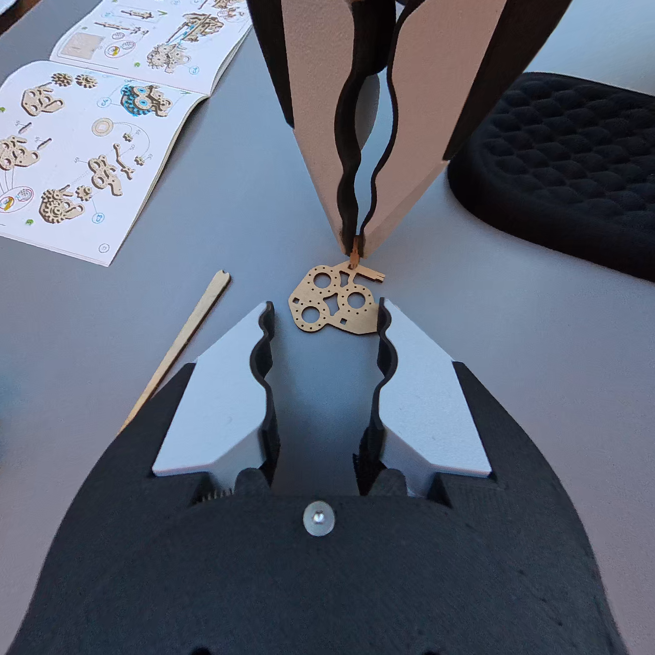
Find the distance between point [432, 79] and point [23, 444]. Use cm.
around 23.5cm
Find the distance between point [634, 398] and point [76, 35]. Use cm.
around 46.7cm
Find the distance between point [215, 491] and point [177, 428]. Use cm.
around 1.9cm
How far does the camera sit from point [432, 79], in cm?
around 8.2cm
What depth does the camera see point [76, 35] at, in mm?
around 228mm
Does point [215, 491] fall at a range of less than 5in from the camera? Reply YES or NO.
YES
